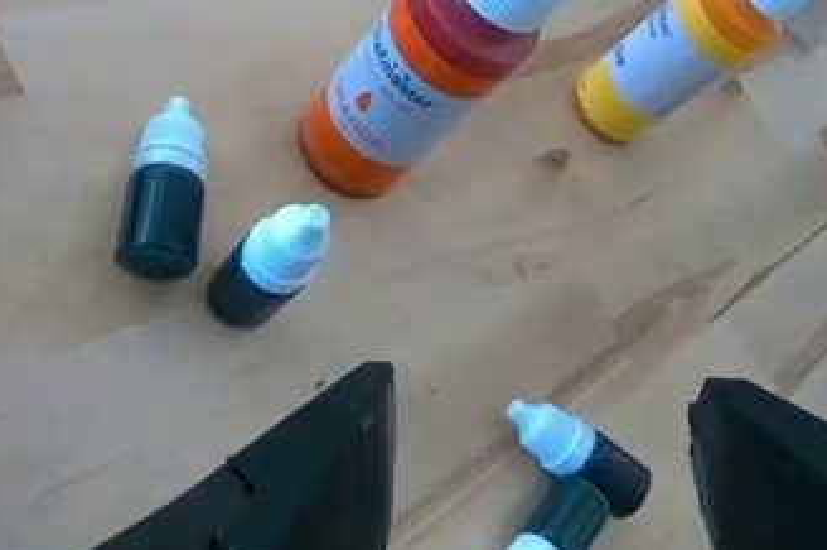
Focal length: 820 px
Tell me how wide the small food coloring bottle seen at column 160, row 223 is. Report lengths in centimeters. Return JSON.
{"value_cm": 1.8}
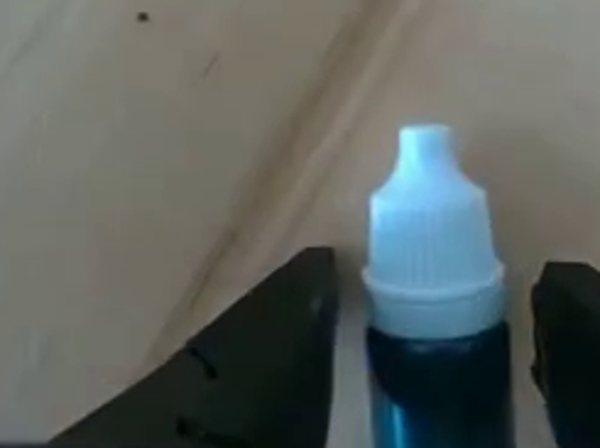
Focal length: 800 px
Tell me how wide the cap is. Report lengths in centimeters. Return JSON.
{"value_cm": 1.4}
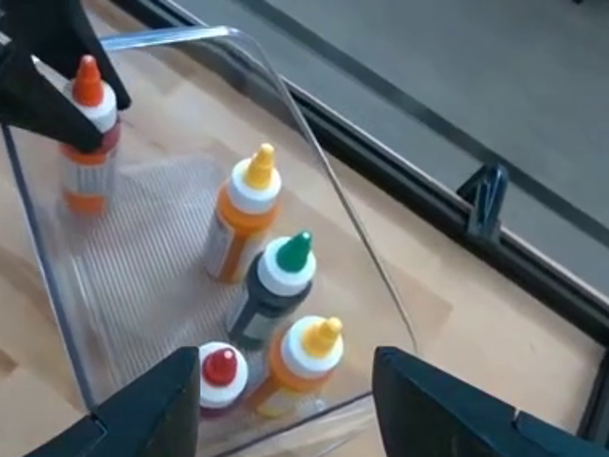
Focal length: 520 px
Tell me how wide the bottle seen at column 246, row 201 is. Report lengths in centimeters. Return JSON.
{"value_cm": 3.3}
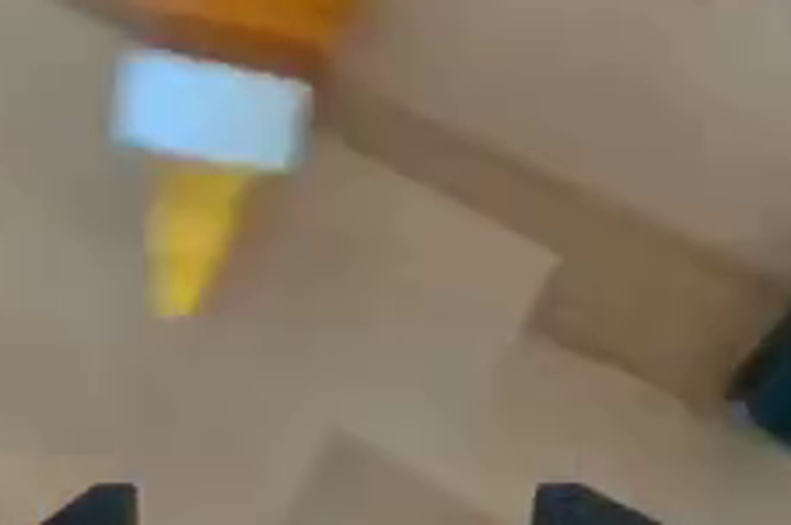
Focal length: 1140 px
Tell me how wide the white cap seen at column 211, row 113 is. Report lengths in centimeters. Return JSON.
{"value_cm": 1.5}
